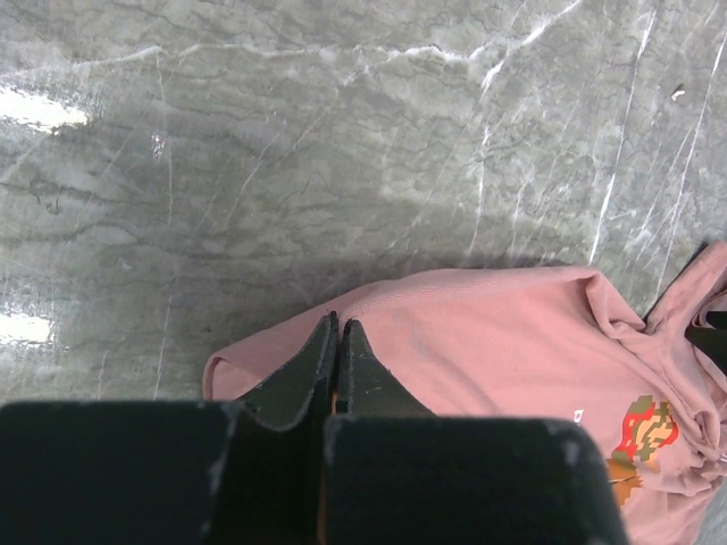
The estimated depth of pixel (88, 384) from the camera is 0.189 m.
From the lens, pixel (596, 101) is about 0.297 m away.
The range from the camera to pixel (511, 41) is 0.251 m.
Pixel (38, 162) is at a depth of 0.162 m.
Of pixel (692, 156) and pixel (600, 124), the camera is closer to pixel (600, 124).
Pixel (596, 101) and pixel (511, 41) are 0.088 m apart.
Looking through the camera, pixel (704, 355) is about 0.436 m away.
